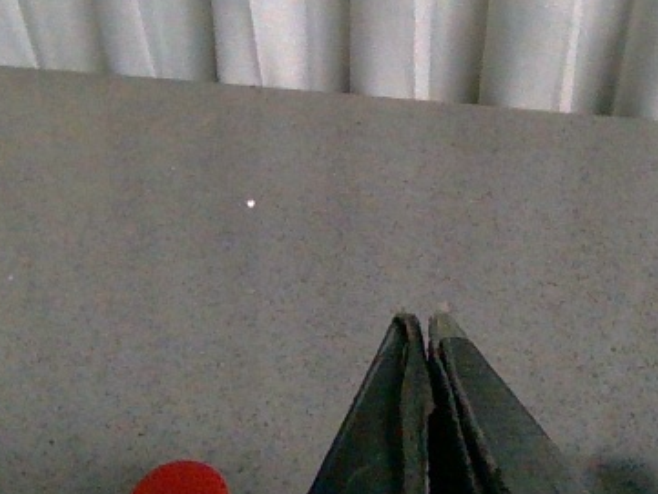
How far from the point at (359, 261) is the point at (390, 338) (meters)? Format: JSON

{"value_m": 0.407}

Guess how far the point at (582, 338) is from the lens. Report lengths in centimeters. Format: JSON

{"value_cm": 43.4}

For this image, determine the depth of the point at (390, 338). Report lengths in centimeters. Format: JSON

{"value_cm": 9.3}

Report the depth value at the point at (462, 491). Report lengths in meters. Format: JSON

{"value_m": 0.078}

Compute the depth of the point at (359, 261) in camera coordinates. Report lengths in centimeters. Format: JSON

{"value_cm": 50.0}

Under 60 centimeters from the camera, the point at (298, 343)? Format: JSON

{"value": true}

